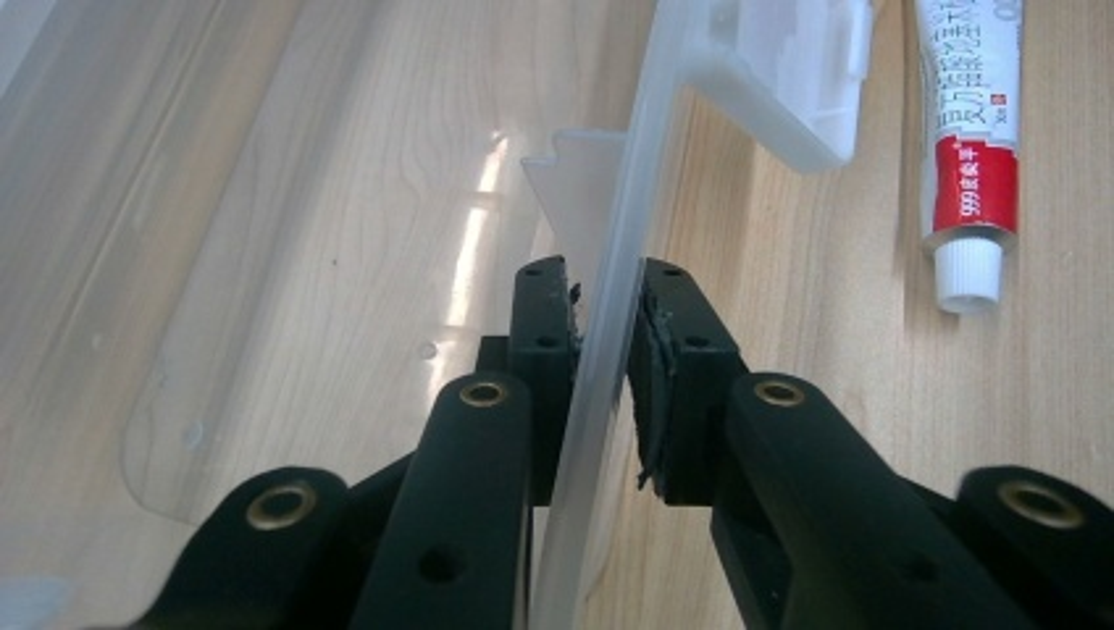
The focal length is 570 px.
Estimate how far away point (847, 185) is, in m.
0.178
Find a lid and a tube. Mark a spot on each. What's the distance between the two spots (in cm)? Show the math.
Lid: pixel (968, 255), depth ≈ 14.8 cm
Tube: pixel (968, 30), depth ≈ 16.9 cm
Offset in the image plane ≈ 7.2 cm
Depth offset = 16.9 - 14.8 = 2.1 cm
Distance = √(offset in the image plane² + depth offset²) = √(7.2² + 2.1²) = 7.5 cm
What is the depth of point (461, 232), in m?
0.200
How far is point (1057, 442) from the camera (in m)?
0.147
